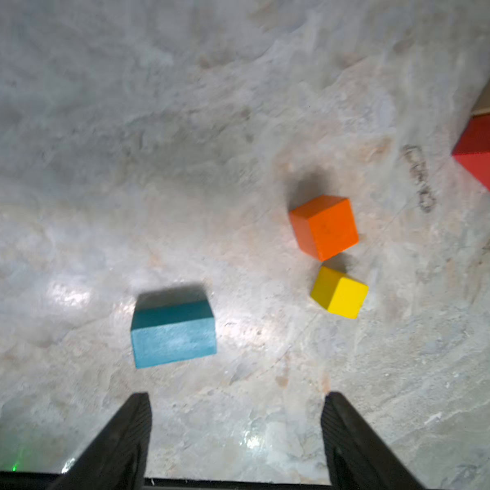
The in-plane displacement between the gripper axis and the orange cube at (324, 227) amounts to 0.055 m to the right and 0.024 m up.
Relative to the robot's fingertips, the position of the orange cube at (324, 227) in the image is higher.
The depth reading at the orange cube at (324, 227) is 0.166 m.
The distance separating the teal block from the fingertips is 0.079 m.
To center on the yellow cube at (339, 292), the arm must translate right.
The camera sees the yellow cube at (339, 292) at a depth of 0.186 m.
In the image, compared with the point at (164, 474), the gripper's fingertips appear higher.
